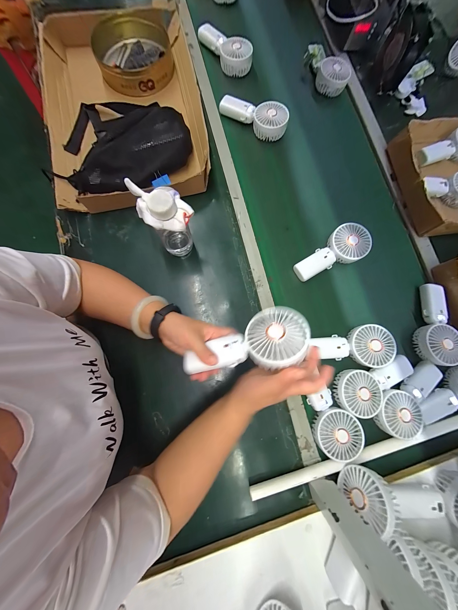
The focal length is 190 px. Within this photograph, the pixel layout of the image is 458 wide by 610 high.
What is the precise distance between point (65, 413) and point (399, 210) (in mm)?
796

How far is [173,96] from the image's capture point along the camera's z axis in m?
0.511

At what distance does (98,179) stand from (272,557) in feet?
2.617

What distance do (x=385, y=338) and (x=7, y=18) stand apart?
5.099 ft

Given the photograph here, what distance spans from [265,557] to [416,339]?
1.708 ft

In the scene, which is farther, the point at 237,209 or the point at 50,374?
the point at 237,209

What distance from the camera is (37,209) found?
4.454 ft

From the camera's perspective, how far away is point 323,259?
0.442 meters

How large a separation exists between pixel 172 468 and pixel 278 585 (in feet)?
0.935

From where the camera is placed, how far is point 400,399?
0.386m

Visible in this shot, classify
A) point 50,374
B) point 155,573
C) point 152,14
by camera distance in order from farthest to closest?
1. point 152,14
2. point 155,573
3. point 50,374

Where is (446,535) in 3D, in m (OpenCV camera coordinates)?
(0.383, 0.405, 0.339)

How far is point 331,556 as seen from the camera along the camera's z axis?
32.6 centimetres

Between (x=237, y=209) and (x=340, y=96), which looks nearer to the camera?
(x=237, y=209)

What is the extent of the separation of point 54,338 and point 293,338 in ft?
1.009

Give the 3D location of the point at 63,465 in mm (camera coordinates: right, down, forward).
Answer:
(-163, 158, 190)

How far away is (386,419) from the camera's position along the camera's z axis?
37.6 centimetres

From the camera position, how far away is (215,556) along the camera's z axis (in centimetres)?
32.4

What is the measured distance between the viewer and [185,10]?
1.852ft

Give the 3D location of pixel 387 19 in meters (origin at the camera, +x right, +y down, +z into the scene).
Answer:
(0.439, -0.793, 0.534)

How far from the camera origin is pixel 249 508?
1.173ft

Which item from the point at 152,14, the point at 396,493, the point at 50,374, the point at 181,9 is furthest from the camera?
the point at 181,9

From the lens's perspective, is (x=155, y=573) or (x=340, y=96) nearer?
(x=155, y=573)
